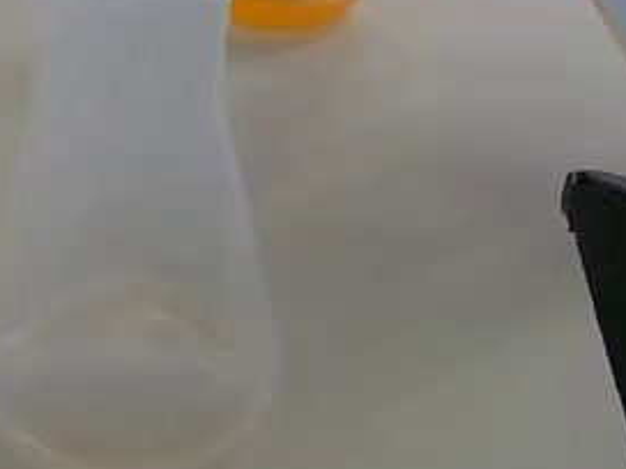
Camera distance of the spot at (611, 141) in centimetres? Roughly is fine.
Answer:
approximately 39cm
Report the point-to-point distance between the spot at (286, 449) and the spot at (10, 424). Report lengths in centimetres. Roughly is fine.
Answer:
approximately 7cm
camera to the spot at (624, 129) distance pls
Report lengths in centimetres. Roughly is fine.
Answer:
approximately 40cm
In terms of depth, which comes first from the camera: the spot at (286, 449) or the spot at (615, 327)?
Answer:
the spot at (615, 327)
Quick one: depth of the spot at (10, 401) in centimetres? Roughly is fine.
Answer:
approximately 23cm
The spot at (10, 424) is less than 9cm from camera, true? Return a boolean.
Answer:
false
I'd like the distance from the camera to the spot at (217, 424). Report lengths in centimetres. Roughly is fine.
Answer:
approximately 23cm
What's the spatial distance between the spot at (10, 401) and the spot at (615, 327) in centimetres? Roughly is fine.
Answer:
approximately 17cm
